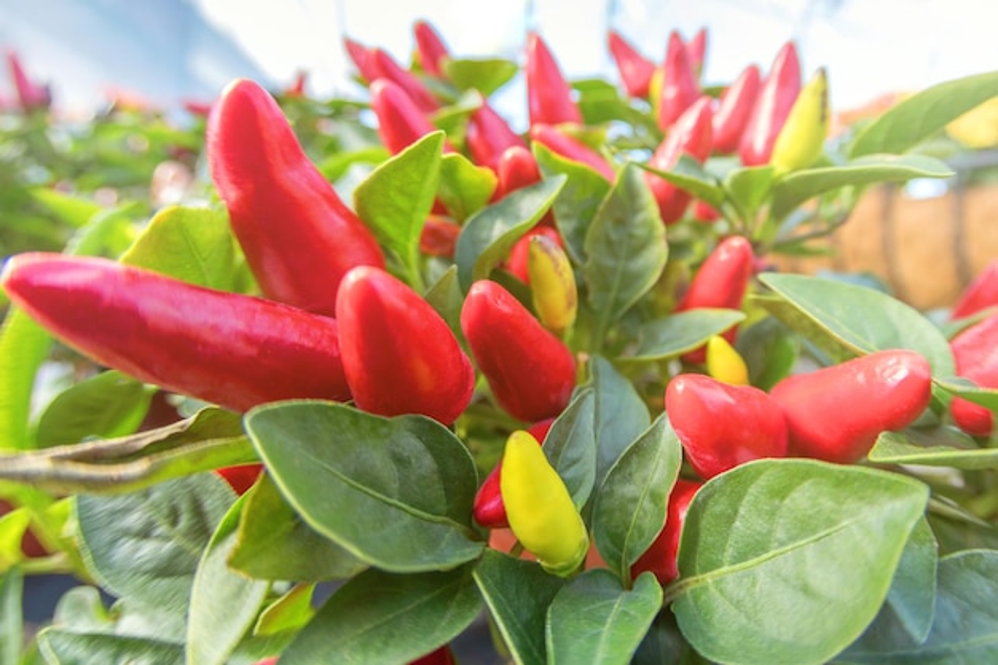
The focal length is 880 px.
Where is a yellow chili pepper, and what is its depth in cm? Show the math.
Position in the image: (541, 507)
Opposite edges: (510, 434), (571, 573)
Size in the image = sqrt((571 - 510)^2 + (573 - 434)^2) = 152 px
Actual size: about 2.3 cm
Depth = focal length * actual size / size in the image = 880 * 2.3 / 152 = 13.3 cm
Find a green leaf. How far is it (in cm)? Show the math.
Position in the image: (373, 482)
Opposite edges: (247, 417), (482, 544)
Size in the image = sqrt((482 - 247)^2 + (544 - 417)^2) = 267 px
Actual size: about 4.0 cm
Depth = focal length * actual size / size in the image = 880 * 4.0 / 267 = 13.2 cm
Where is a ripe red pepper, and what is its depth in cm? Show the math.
Position in the image: (282, 203)
Opposite edges: (222, 93), (333, 308)
Size in the image = sqrt((333 - 222)^2 + (308 - 93)^2) = 242 px
Actual size: about 4.3 cm
Depth = focal length * actual size / size in the image = 880 * 4.3 / 242 = 15.6 cm
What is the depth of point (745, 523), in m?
0.132
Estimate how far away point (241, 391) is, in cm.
14.0
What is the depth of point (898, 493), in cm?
11.3
